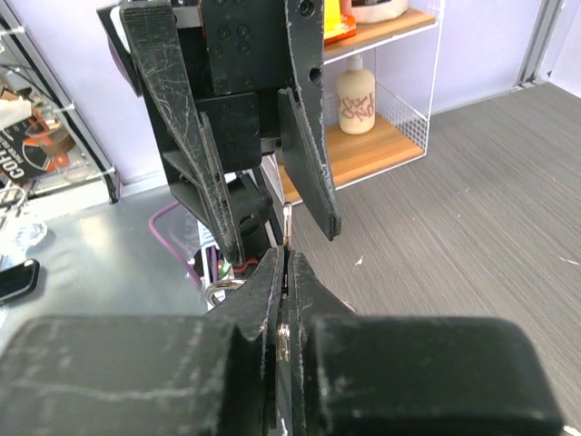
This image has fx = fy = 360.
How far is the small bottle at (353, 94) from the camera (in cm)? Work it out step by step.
True size ≈ 7.4 cm
Edges: (338, 94), (375, 94)
Size in the image = 375 - 338 = 37 px
Distance = focal length × true size / size in the image = 360 × 7.4 / 37 = 72.0 cm
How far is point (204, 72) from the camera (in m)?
0.193
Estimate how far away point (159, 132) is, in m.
0.189
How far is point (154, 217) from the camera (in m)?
0.684
